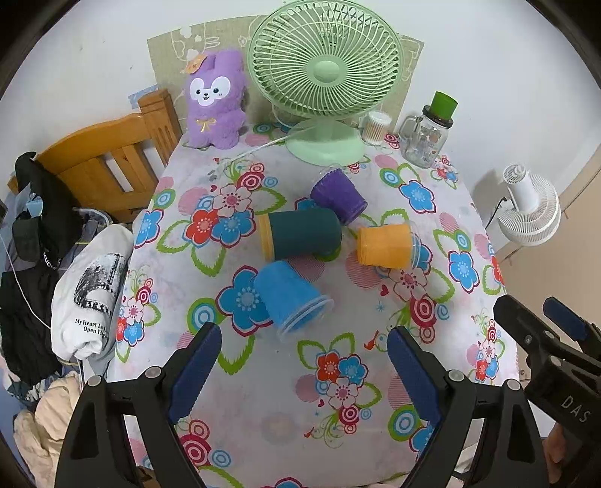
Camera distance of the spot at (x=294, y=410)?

24.9 cm

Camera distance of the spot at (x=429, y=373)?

7.3 cm

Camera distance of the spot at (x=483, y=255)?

37.1 cm

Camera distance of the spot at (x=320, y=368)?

27.5 cm

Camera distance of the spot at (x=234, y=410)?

24.2 cm

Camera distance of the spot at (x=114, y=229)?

49.8 cm

